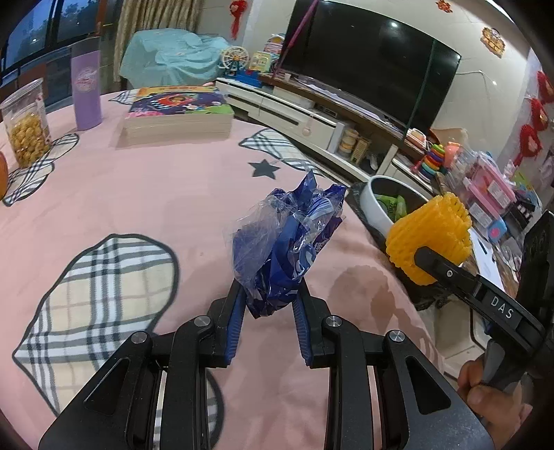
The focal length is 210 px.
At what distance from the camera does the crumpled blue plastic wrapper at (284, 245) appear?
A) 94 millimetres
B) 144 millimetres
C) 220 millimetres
A
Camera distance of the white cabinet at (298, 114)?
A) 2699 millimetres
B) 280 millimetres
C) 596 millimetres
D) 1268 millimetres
D
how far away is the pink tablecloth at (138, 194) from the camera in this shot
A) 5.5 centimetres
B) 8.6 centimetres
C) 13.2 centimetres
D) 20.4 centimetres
D
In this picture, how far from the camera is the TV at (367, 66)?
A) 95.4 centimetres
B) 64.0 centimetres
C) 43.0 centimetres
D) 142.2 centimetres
A
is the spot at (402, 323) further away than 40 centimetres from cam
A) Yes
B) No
B
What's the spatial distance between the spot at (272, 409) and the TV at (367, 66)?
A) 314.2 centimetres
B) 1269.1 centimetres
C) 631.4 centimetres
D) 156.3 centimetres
D
